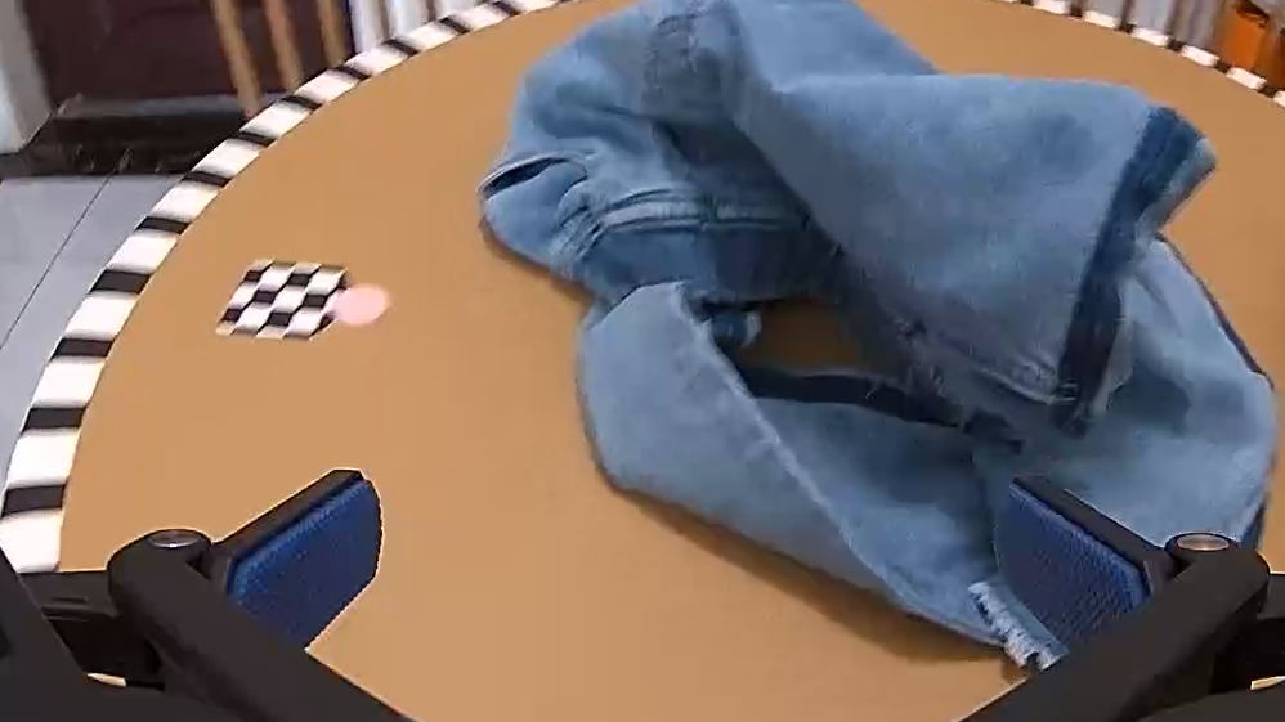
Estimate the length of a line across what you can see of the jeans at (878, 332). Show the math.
Actual size ≈ 17.9 cm
Endpoints: (787, 556), (983, 75)
Size in pixels = √((983 − 787)² + (556 − 75)²) = 519 px
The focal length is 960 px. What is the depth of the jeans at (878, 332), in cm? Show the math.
Distance = focal length × actual size ÷ size in pixels = 960 × 17.9 ÷ 519 = 33.1 cm
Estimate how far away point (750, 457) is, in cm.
32.0
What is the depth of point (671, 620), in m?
0.293
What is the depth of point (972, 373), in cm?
32.9
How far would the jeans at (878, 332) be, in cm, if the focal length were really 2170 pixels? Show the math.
Distance = focal length × actual size ÷ size in pixels = 2170 × 17.9 ÷ 519 = 74.8 cm
